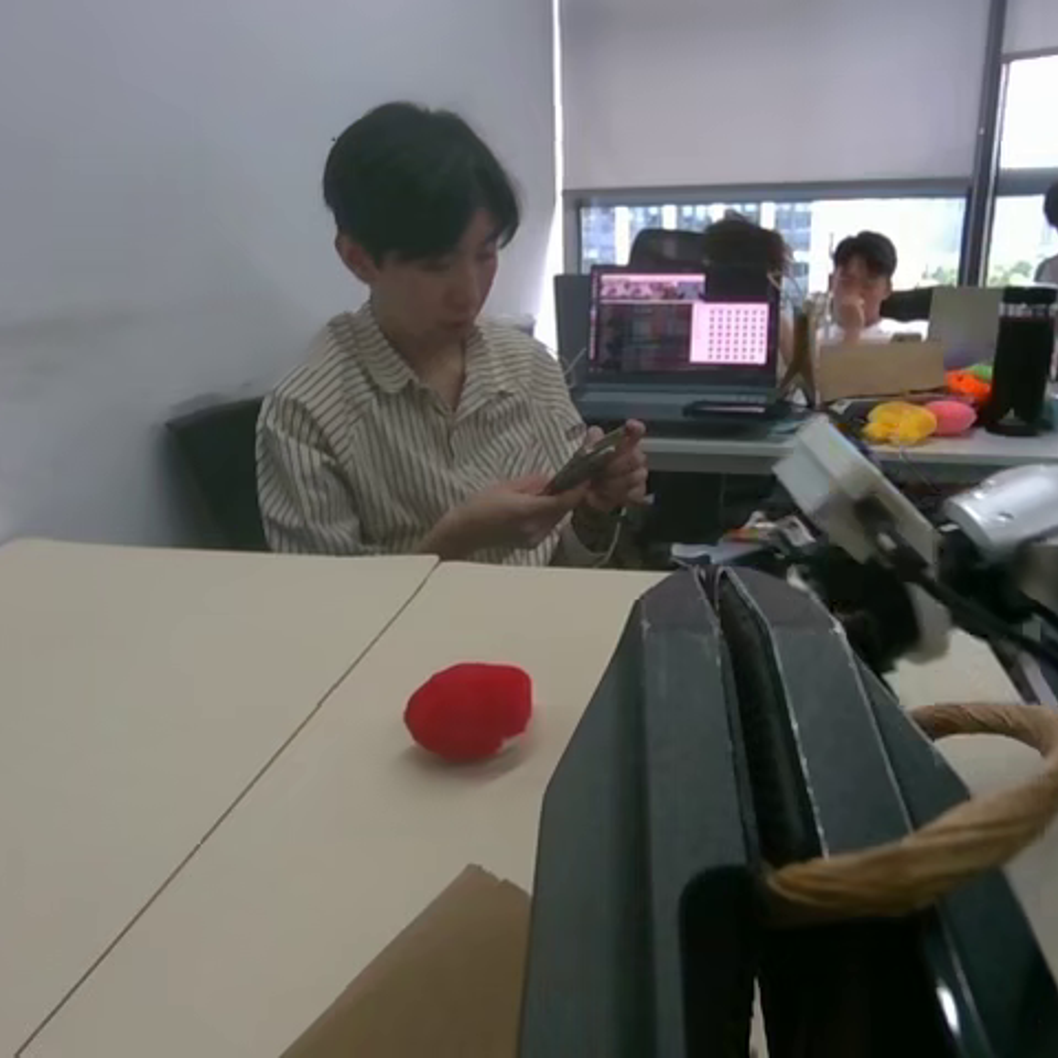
Looking at the picture, what's the actual width of the red toy near [472, 706]? Use centimetres. Leave out the unit.
7.0

Please compute the straight-line distance between the twine handle near [973, 838] and the striped shirt near [364, 457]. Use centimetres. Leave out the unit.
98.9

Can you tell how far the twine handle is from the camera? Use centimetres. Leave out the unit.
6.0

